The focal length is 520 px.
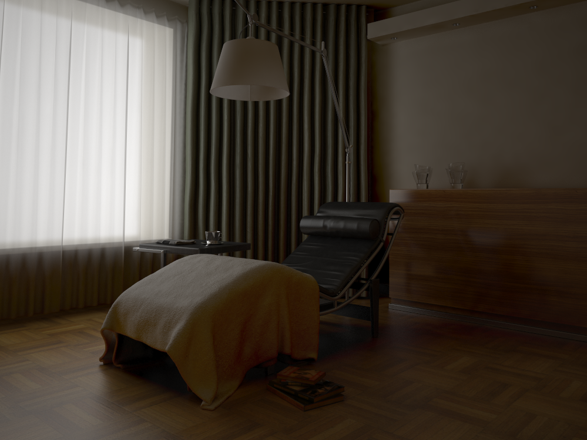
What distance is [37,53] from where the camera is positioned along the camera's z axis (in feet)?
11.1

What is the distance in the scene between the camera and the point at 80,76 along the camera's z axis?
3603 mm

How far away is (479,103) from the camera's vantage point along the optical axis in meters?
3.87

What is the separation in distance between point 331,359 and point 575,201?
5.68ft

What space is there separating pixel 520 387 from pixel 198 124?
10.0 ft

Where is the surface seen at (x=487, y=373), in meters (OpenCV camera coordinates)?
(0.92, 0.72, 2.52)

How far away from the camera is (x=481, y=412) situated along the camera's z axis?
6.80 feet

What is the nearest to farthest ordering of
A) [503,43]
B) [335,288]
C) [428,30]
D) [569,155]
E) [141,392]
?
[141,392] < [335,288] < [569,155] < [503,43] < [428,30]

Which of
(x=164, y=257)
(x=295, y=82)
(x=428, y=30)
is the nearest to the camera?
(x=164, y=257)

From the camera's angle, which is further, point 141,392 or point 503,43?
point 503,43

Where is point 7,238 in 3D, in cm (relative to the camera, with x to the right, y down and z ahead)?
(-182, 11, 333)

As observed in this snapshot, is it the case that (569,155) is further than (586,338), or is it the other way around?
(569,155)

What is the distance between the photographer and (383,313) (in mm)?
3781

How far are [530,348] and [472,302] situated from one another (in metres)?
0.60

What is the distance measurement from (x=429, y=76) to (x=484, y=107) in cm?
55

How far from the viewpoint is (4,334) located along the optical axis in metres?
3.14

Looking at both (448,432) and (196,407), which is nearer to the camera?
(448,432)

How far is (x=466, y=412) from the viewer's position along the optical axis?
2070 millimetres

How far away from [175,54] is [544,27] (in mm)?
2813

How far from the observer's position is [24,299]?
135 inches

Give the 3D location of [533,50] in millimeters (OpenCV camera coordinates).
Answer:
(1713, -1207, 3598)

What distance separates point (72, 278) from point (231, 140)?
1.60 metres

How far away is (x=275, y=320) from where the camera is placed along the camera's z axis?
8.04 ft
